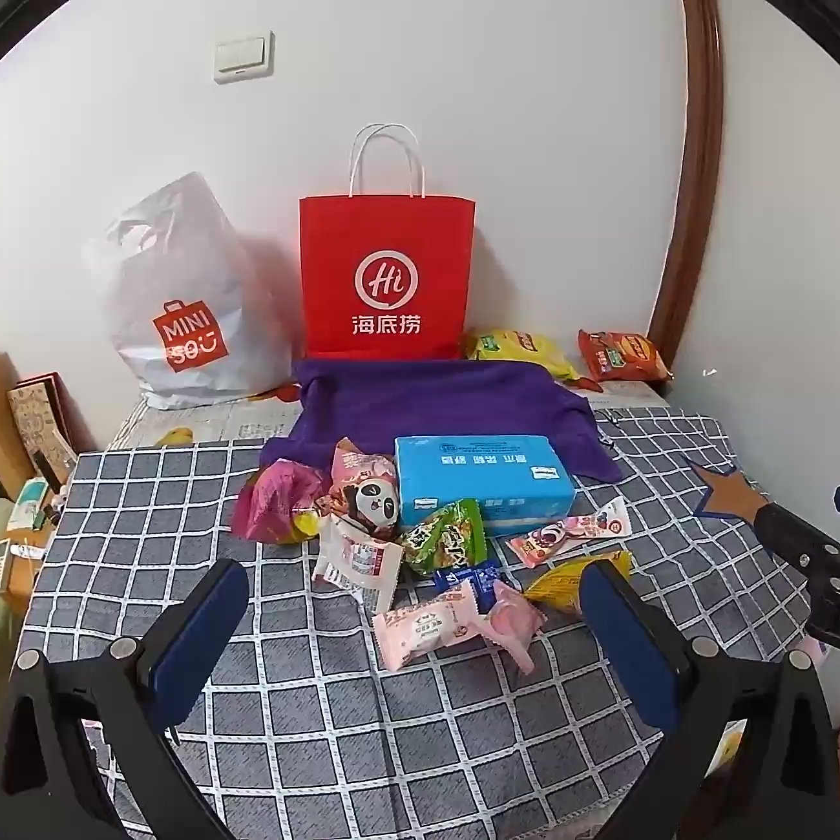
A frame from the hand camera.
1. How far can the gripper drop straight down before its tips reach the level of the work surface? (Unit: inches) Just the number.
6.7
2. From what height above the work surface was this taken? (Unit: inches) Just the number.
10.9
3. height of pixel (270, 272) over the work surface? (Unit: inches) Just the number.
5.5
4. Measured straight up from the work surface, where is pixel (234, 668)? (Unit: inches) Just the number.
0.0
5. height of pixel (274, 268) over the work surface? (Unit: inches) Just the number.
5.8
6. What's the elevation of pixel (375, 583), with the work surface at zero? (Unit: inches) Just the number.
1.0
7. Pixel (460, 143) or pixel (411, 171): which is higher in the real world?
pixel (460, 143)
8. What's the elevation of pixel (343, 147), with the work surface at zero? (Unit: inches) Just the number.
13.3
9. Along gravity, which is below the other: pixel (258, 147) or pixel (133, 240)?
pixel (133, 240)
